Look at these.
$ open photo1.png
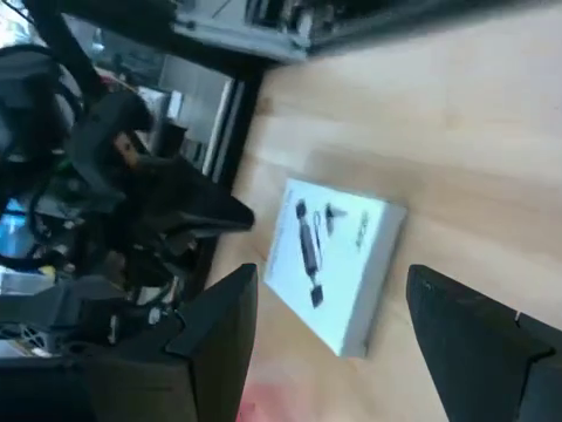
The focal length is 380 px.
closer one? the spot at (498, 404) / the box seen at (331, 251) The spot at (498, 404)
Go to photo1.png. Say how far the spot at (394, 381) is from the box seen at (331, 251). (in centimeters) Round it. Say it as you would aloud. Seven centimetres
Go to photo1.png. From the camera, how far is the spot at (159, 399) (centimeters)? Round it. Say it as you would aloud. Five centimetres
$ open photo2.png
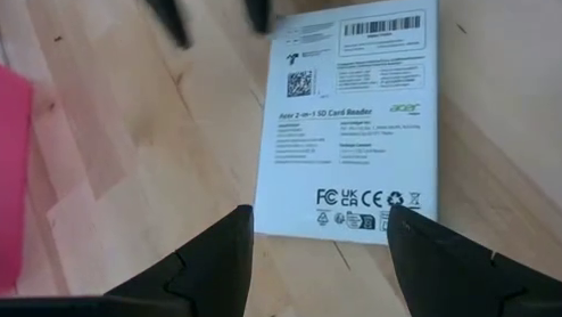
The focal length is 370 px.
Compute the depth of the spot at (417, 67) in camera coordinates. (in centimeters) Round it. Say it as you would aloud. Sixteen centimetres
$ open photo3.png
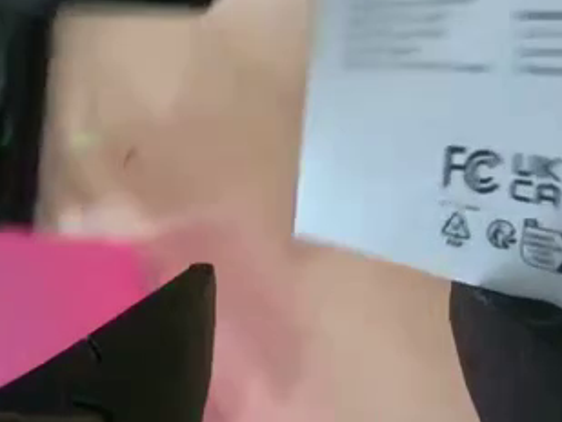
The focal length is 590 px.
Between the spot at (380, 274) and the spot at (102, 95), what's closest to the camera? The spot at (380, 274)
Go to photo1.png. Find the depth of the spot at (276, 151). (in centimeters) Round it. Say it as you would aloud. Thirty-five centimetres
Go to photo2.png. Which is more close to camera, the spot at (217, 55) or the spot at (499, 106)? The spot at (499, 106)
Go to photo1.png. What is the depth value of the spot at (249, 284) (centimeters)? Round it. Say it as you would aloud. Nine centimetres
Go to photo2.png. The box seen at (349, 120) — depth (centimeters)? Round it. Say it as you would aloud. Seventeen centimetres
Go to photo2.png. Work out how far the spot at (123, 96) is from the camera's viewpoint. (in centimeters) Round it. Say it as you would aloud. Twenty-five centimetres
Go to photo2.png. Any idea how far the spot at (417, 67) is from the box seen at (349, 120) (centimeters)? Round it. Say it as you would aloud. Four centimetres
